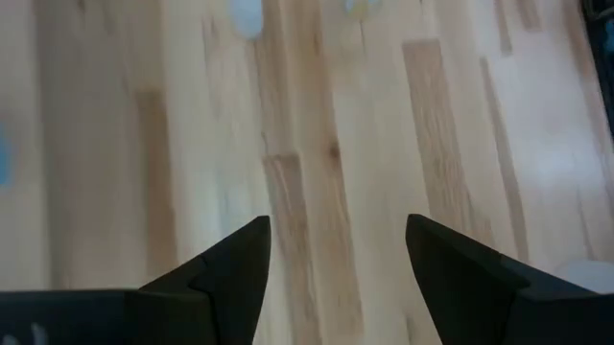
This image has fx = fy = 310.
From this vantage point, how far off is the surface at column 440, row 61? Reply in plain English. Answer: Measured from the camera, the surface at column 440, row 61 is 35 cm away.
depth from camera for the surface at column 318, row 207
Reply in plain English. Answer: The surface at column 318, row 207 is at a depth of 32 cm.
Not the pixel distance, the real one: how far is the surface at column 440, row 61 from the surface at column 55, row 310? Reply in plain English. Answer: The straight-line distance between the surface at column 440, row 61 and the surface at column 55, row 310 is 39 cm.
